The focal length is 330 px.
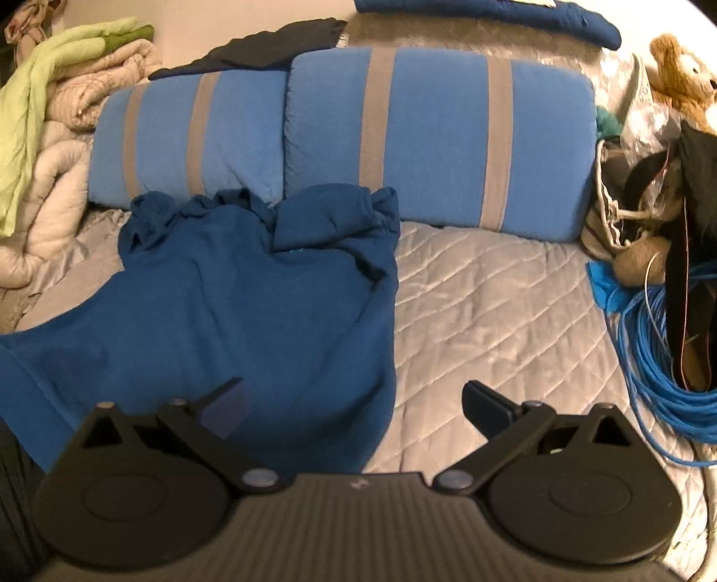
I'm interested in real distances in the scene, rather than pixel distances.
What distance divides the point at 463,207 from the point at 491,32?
38.8 centimetres

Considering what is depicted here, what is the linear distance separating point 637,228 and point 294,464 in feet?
1.962

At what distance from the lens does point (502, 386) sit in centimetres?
32.1

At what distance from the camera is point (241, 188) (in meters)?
0.580

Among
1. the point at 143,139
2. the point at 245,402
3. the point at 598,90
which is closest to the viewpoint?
the point at 245,402

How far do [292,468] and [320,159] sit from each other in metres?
0.505

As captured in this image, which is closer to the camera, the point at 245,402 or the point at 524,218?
the point at 245,402

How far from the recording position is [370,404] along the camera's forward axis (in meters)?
0.301

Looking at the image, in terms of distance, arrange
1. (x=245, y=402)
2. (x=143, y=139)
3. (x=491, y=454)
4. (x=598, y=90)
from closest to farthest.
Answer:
(x=491, y=454)
(x=245, y=402)
(x=598, y=90)
(x=143, y=139)

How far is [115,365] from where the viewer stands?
1.095 feet

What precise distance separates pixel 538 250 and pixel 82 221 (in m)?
1.066

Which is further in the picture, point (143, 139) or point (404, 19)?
point (143, 139)

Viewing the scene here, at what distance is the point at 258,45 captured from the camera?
0.549m

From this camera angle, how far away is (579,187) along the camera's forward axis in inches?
17.92

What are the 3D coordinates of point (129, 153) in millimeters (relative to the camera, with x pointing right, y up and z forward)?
(-539, 354, 595)

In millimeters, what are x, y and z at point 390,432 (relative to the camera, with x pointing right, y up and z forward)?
(31, -119, 290)

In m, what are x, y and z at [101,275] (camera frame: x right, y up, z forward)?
(-0.505, 0.054, 0.518)

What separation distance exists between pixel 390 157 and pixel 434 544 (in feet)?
1.853

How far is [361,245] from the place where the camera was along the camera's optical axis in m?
0.470

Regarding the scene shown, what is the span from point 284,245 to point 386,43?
1.562 feet

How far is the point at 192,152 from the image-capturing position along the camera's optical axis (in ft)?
1.936

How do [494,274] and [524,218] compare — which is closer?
[494,274]

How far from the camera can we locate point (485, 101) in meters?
0.445
